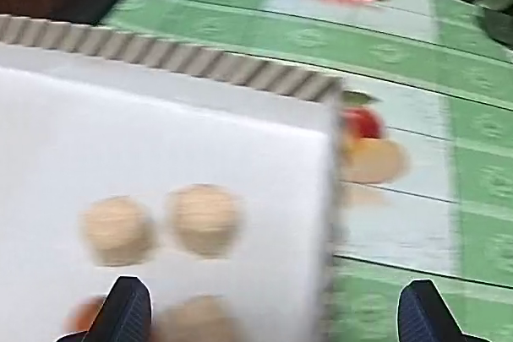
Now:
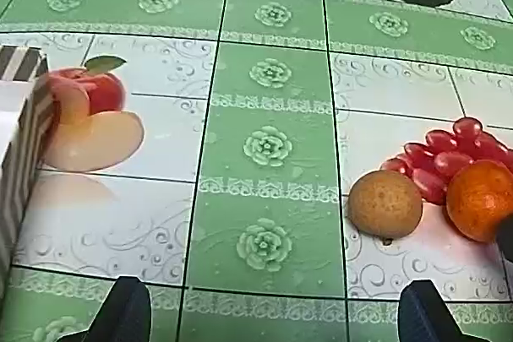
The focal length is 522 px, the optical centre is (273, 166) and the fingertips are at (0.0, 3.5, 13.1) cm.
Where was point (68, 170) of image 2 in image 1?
[352, 180]
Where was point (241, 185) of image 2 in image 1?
[484, 208]
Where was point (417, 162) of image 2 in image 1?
out of view
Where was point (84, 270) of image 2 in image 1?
[382, 260]
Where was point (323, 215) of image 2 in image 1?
out of view
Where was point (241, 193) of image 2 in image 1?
[486, 214]
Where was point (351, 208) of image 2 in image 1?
out of view
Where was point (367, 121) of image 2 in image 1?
out of view
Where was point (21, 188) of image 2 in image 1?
[330, 190]
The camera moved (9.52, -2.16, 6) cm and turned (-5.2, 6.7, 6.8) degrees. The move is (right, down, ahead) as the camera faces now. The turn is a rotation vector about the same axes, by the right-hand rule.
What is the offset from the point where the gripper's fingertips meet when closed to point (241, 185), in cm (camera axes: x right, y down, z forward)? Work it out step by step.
Match in image 1: (484, 208)
Lens distortion: too large to triangulate
Depth by eye ~ 21.3 cm
Right of the camera = (x - centre x) * depth / focal length = (241 - 273) * 21.3 / 522 = -1.3 cm
Down from the camera = (y - centre y) * depth / focal length = (185 - 166) * 21.3 / 522 = 0.8 cm
Offset = (right, down, depth) - fingertips = (-1.3, 0.8, 21.3) - (0.0, 3.5, 13.1) = (-1.3, -2.7, 8.2) cm
Between the fingers? no
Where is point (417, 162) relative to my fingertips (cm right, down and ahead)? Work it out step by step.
Match in image 1: out of view, so can't triangulate
Depth by eye ~ 23.0 cm
Right of the camera ~ 6.5 cm
Down from the camera ~ -0.2 cm
Offset = (right, down, depth) - fingertips = (6.5, -0.2, 23.0) - (0.0, 3.5, 13.1) = (6.5, -3.7, 9.9) cm
Between the fingers? no
